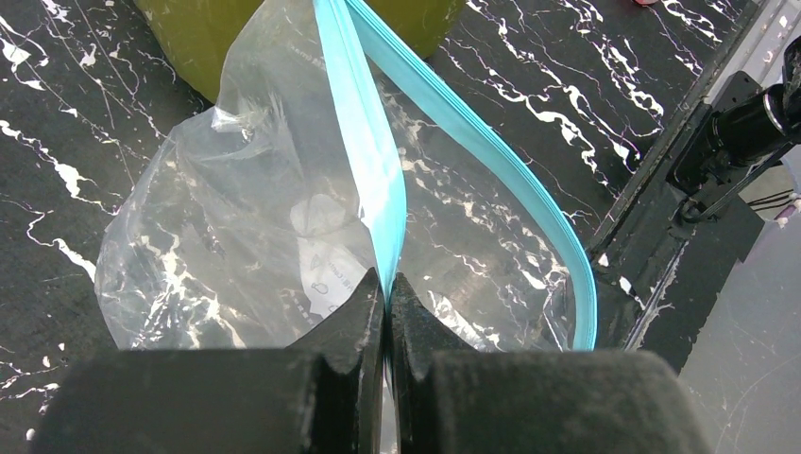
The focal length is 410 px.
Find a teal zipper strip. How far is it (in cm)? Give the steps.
Position in the image: (371, 148)
Opposite edges: (347, 153), (394, 142)
Size in the image = sqrt((394 - 347)^2 + (153 - 142)^2) = 48 px
Physical size ≈ 1.5 cm
Distance from the camera = focal length * physical size / size in the image = 410 * 1.5 / 48 = 12.8 cm
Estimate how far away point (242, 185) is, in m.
0.328
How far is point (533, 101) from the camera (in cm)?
40.7
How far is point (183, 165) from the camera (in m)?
0.318
